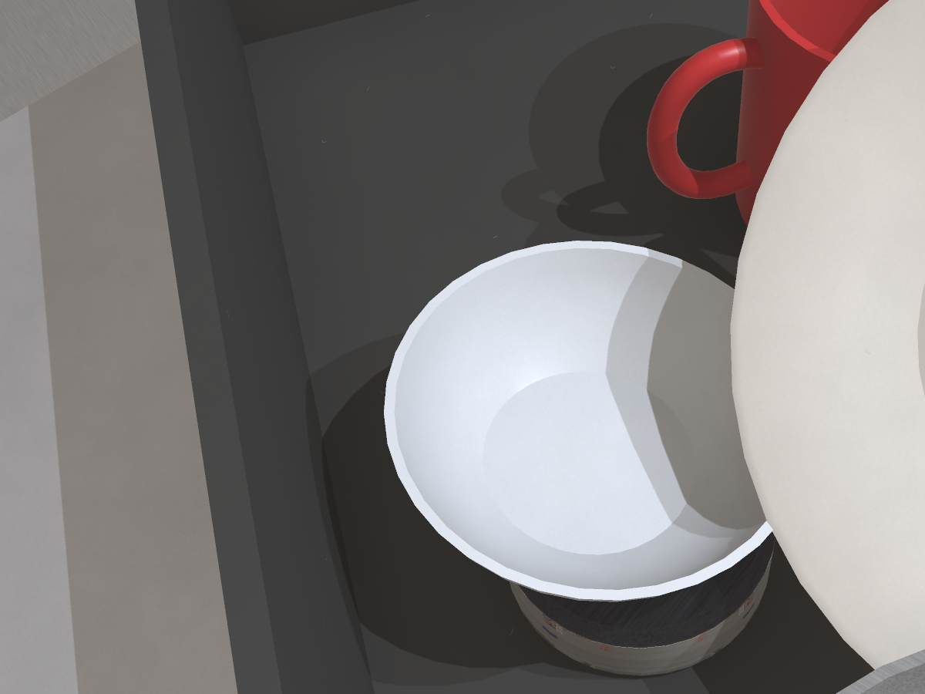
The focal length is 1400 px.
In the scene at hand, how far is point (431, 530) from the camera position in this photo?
18.42 inches

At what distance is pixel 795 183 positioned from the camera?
386 mm

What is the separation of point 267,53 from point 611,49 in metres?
0.14

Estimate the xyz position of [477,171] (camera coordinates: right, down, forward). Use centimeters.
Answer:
(0.6, -6.8, 54.4)

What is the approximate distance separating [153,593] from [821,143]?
261 mm

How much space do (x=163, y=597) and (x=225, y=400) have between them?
0.606 ft

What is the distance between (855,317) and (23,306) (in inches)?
12.53

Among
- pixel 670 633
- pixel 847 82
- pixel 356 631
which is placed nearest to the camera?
pixel 847 82

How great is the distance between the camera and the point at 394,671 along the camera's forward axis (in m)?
0.44

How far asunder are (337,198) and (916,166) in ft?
0.79

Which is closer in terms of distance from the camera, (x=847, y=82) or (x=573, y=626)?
(x=847, y=82)

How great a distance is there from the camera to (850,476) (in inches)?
14.82

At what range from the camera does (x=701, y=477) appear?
0.42 metres

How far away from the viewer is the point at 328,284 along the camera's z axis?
525mm

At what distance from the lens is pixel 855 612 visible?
1.192ft

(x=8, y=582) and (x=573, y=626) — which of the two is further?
(x=8, y=582)

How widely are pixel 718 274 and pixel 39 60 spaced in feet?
5.24

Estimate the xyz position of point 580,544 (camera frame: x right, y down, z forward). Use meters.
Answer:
(0.035, 0.058, 0.411)

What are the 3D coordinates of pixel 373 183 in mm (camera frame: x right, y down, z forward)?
(-35, -64, 547)

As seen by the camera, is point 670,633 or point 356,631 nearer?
point 670,633

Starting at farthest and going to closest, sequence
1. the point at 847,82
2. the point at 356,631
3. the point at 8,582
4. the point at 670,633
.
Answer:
the point at 8,582, the point at 356,631, the point at 670,633, the point at 847,82

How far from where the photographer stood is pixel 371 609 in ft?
1.50

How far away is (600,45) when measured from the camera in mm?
571
